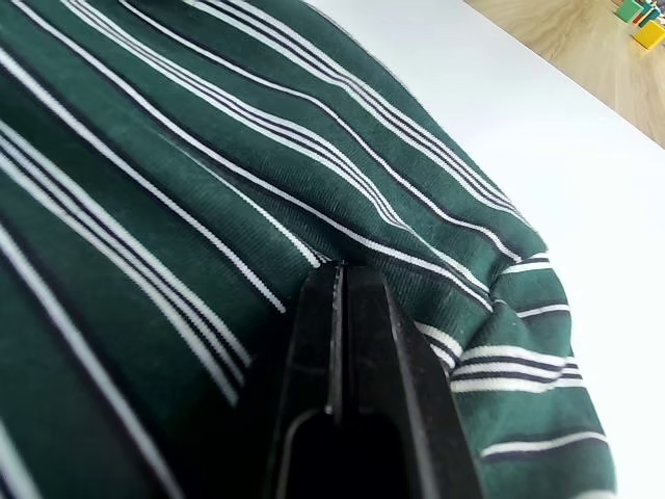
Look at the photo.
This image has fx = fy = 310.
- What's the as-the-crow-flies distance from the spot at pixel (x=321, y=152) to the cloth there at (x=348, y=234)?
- 3.2 cm
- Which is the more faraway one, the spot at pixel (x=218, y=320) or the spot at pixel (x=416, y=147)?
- the spot at pixel (x=416, y=147)
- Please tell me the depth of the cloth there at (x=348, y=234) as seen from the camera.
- 9.4 cm
